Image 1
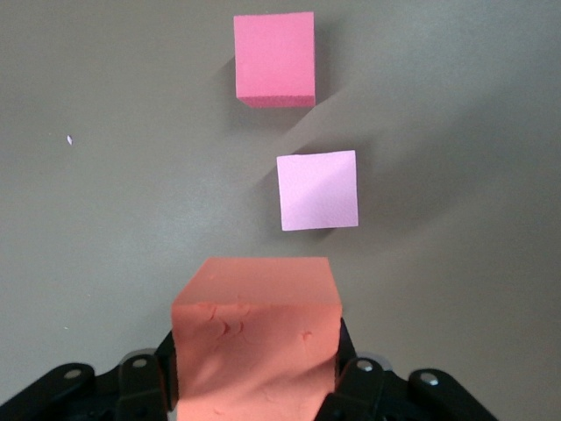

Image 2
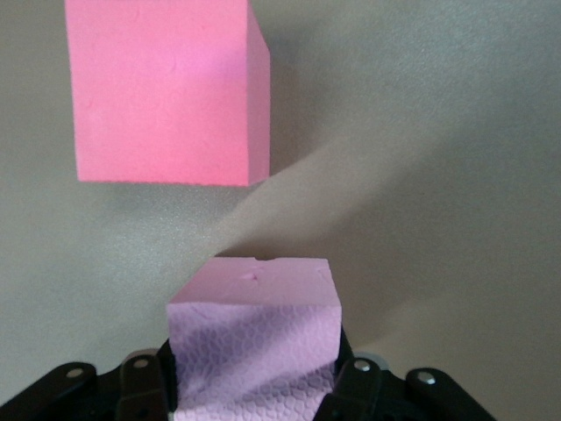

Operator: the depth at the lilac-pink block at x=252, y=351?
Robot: 0.121 metres.
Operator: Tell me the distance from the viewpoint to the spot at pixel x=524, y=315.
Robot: 0.174 metres.
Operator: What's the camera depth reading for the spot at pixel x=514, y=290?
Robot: 0.172 metres.
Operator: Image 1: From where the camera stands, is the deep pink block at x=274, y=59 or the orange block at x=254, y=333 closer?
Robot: The orange block.
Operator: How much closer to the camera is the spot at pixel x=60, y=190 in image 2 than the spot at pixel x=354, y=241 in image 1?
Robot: 0.151 metres.
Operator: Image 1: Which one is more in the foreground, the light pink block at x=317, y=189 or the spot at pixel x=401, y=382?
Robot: The spot at pixel x=401, y=382.
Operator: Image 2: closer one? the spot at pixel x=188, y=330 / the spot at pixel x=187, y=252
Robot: The spot at pixel x=188, y=330.
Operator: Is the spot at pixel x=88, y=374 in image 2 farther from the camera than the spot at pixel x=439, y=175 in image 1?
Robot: Nope.
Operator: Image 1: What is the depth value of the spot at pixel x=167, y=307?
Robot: 0.361 metres.
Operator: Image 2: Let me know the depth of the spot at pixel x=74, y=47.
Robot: 0.110 metres.
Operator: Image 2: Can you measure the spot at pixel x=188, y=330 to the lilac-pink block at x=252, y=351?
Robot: 0.024 metres.
